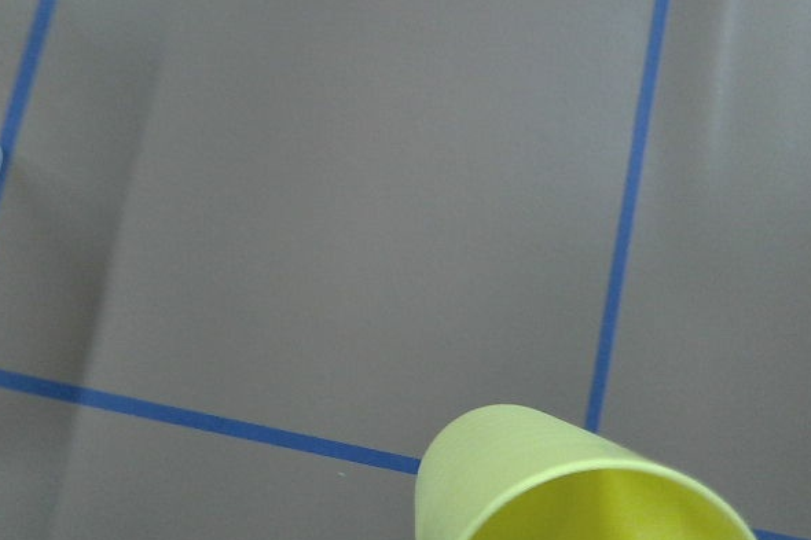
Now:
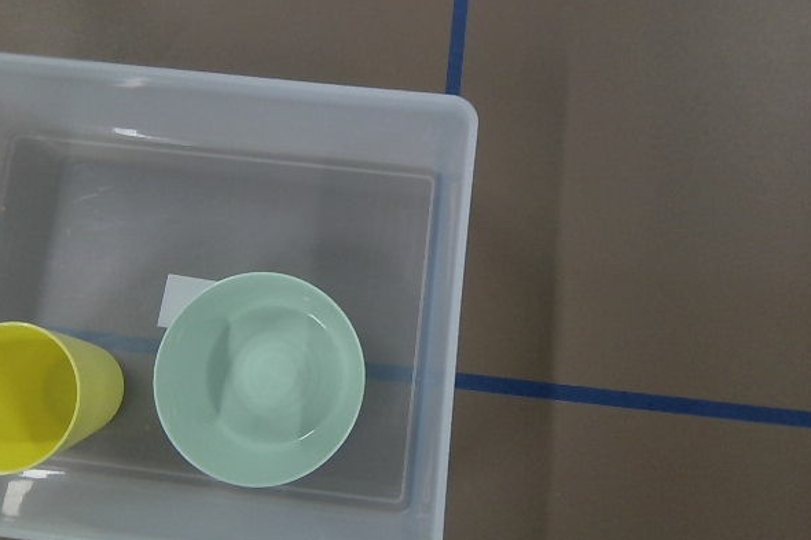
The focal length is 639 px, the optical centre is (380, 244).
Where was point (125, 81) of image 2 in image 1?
out of view
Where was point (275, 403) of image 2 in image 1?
out of view
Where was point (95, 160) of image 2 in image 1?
out of view
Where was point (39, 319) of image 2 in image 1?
out of view
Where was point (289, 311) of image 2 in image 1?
out of view
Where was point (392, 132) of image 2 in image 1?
out of view
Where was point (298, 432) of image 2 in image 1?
out of view
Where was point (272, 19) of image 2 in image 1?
out of view
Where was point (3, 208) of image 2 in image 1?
out of view
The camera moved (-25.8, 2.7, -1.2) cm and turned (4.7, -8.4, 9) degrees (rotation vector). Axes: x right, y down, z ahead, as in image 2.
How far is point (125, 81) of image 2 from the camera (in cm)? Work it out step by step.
Match in image 1: out of view, so can't triangulate
Depth ≈ 34.4 cm
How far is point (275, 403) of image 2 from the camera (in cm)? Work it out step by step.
Match in image 1: out of view, so can't triangulate
Depth ≈ 40.2 cm
